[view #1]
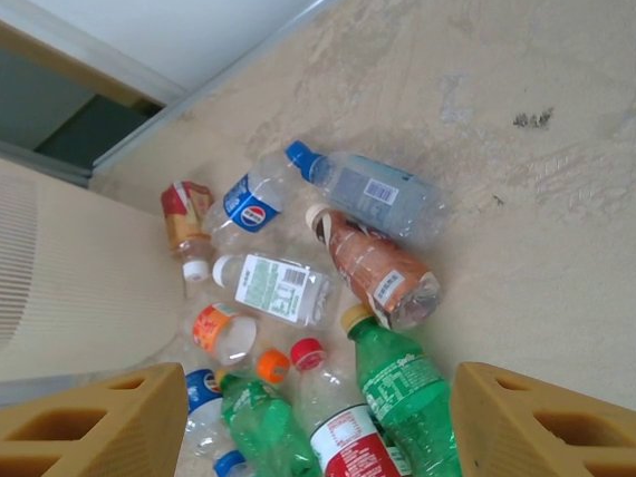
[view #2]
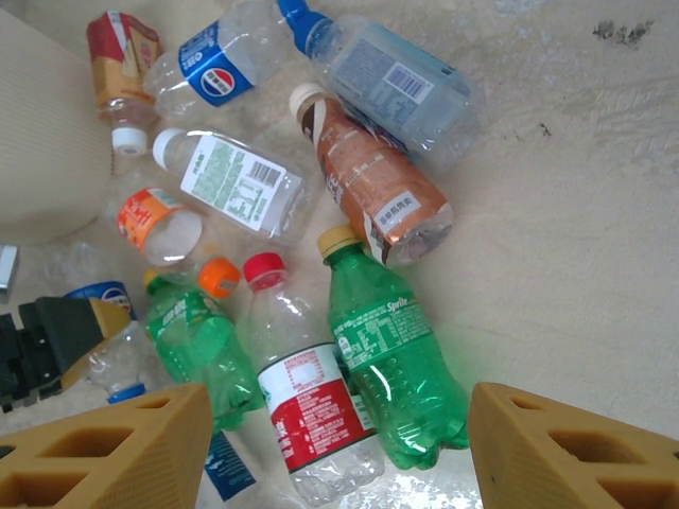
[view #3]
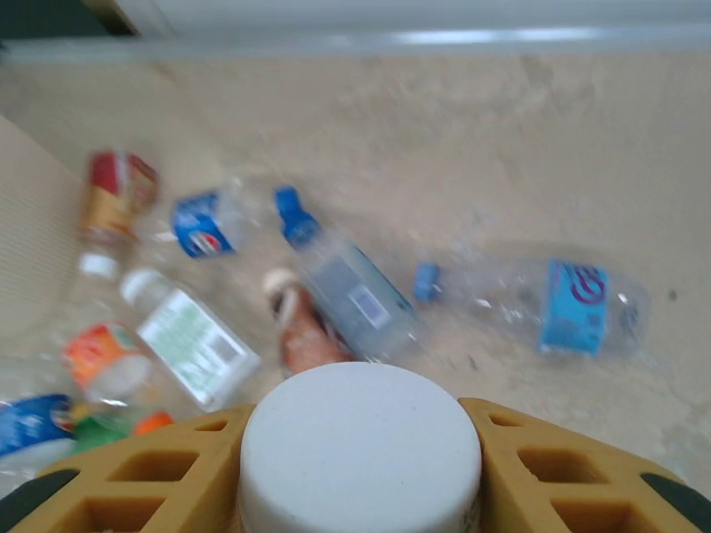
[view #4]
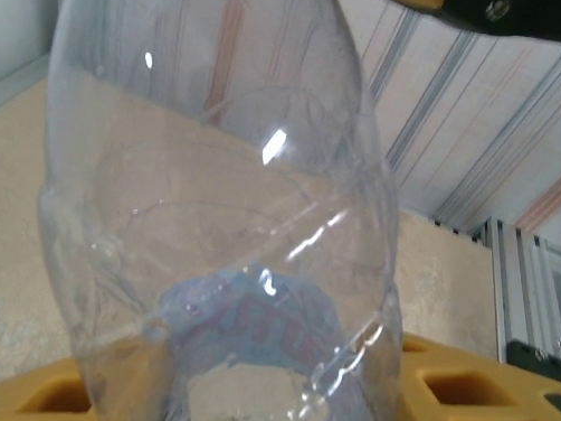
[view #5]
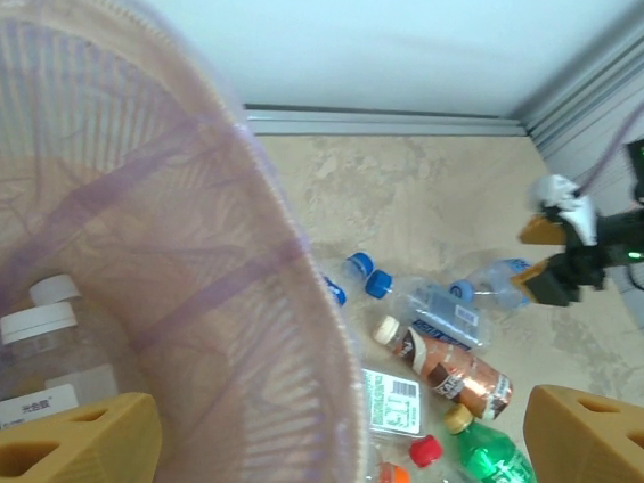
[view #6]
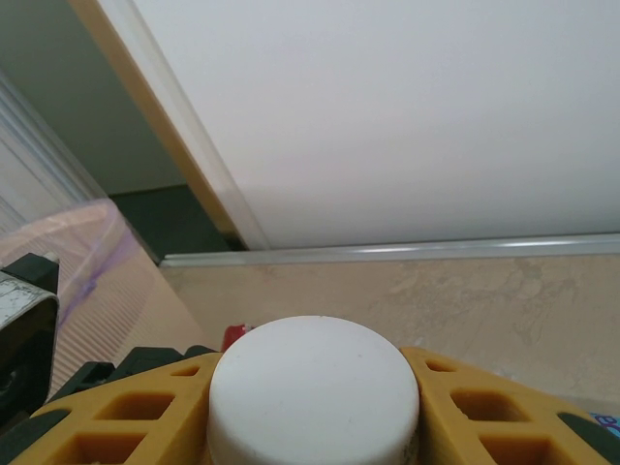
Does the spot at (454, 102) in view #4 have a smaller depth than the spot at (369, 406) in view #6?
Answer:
No
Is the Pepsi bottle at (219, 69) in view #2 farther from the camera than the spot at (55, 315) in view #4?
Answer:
No
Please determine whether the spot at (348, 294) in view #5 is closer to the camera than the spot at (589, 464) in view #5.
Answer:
No
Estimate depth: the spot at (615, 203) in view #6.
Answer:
About 57.7 cm
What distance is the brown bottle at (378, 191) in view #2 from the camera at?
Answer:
About 25.9 cm
